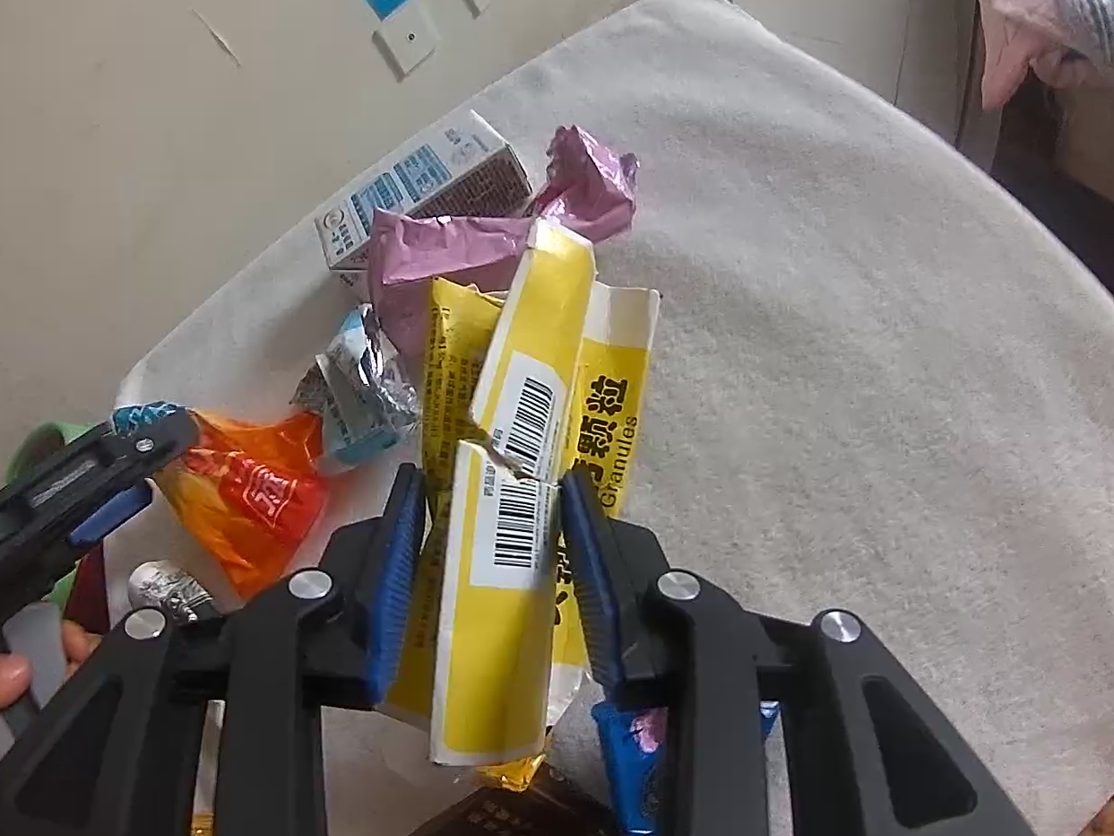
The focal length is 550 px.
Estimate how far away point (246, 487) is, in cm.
23.4
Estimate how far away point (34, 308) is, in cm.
46.3
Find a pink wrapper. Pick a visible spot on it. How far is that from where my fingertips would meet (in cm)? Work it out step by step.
Where the fingertips would meet: pixel (495, 499), depth ≈ 12.9 cm
Pink wrapper: pixel (586, 194), depth ≈ 24.4 cm
Forward = object depth − fingertip depth = 24.4 − 12.9 = 11.5 cm
Right of the fingertips ≈ 4.3 cm
Down from the fingertips ≈ -10.7 cm
Distance = √(forward² + right² + down²) = √(11.5² + 4.3² + (-10.7)²) = 16.3 cm
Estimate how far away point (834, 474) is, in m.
0.169
